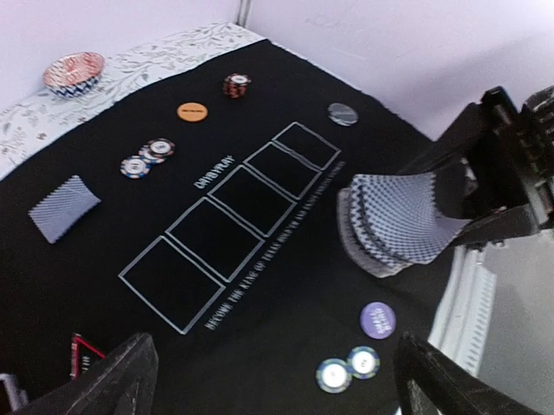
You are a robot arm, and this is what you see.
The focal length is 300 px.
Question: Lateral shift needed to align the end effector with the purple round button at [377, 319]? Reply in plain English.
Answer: The lateral offset of the purple round button at [377, 319] from the gripper fingertips is 4.9 inches right.

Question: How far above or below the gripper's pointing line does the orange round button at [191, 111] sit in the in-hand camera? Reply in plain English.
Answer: The gripper's vertical error to the orange round button at [191, 111], expressed in its own frame, is 1.1 inches up.

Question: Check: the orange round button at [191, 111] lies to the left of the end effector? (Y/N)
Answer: Y

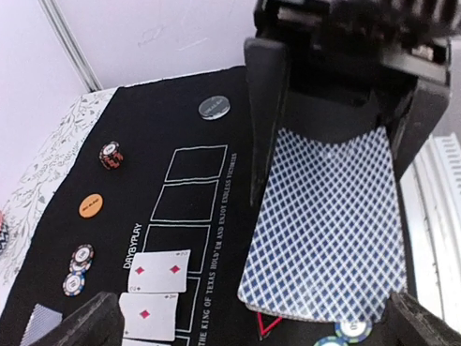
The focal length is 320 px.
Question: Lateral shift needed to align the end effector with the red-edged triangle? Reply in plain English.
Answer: The lateral offset of the red-edged triangle from the gripper fingertips is 0.6 inches right.

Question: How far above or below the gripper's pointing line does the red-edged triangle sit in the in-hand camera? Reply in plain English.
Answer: The gripper's vertical error to the red-edged triangle, expressed in its own frame, is 8.4 inches down.

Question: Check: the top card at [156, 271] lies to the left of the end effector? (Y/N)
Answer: Y

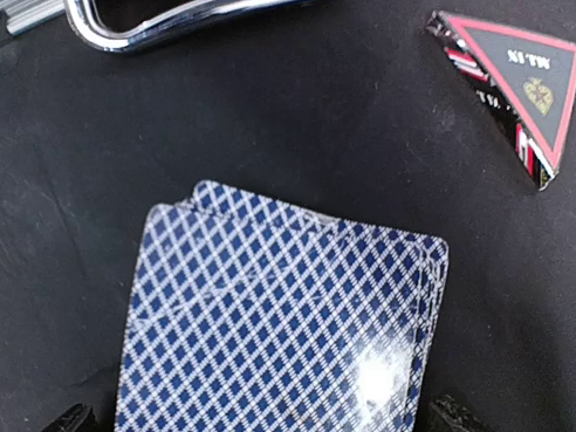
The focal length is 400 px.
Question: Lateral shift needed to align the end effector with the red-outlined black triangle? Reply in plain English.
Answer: The lateral offset of the red-outlined black triangle from the gripper fingertips is 2.7 inches right.

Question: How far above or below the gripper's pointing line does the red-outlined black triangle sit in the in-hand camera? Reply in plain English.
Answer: The gripper's vertical error to the red-outlined black triangle, expressed in its own frame, is 4.0 inches up.

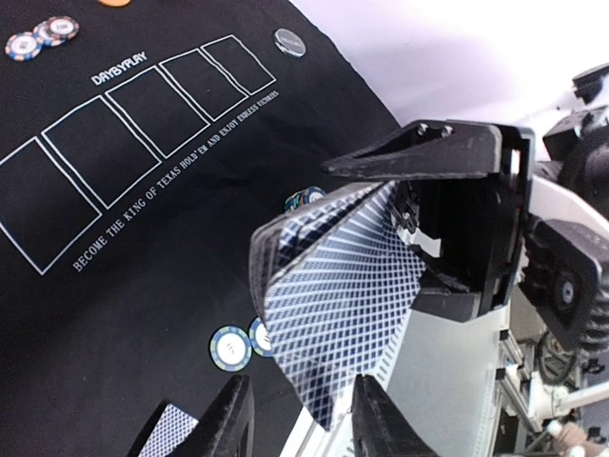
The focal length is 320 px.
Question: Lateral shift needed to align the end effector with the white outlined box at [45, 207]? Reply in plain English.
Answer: The lateral offset of the white outlined box at [45, 207] from the gripper fingertips is 7.9 inches left.

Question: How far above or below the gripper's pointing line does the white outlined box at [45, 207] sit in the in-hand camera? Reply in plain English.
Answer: The gripper's vertical error to the white outlined box at [45, 207], expressed in its own frame, is 0.6 inches up.

